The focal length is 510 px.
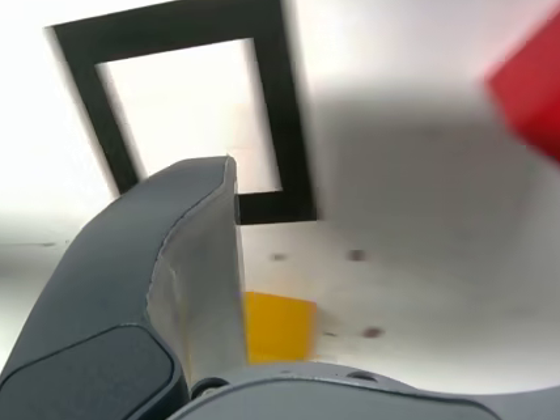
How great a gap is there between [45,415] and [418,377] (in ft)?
0.881

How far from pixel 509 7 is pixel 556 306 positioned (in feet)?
0.487

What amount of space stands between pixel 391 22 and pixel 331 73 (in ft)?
0.091

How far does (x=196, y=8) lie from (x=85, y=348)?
0.151 m

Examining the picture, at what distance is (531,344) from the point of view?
0.896 ft

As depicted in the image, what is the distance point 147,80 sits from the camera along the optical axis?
0.206m

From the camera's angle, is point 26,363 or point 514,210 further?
point 514,210

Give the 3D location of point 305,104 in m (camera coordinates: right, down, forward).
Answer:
(0.010, -0.042, 0.206)

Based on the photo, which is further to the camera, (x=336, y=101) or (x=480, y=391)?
(x=480, y=391)

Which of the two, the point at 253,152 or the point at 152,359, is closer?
the point at 152,359

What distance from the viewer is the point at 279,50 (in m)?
0.194

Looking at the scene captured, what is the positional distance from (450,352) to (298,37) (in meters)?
0.188

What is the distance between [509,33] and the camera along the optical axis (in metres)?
0.184

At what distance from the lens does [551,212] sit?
0.225 m

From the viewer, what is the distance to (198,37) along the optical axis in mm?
194

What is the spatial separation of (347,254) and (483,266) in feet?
0.203

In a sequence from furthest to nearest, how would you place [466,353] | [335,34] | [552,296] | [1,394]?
[466,353], [552,296], [335,34], [1,394]

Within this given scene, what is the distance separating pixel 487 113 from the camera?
0.202 meters

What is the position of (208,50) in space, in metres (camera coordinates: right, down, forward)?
(-0.028, -0.062, 0.196)

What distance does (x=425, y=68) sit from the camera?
194 mm

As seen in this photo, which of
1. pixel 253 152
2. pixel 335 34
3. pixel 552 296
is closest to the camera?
pixel 335 34

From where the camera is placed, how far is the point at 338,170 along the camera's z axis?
0.223 metres

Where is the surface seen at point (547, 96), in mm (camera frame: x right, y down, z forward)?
(78, -33, 157)
